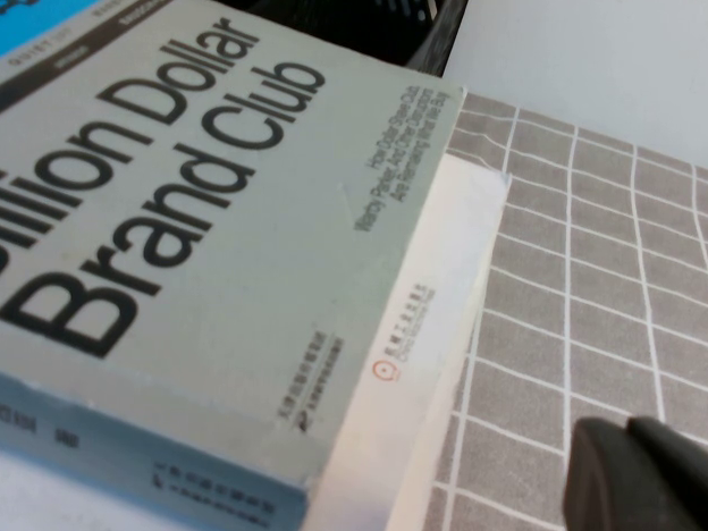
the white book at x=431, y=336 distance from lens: 18.1 cm
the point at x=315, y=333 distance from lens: 14.1 cm
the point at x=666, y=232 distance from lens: 47.3 cm
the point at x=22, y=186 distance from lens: 15.5 cm
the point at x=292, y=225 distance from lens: 16.5 cm
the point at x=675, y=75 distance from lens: 52.2 cm
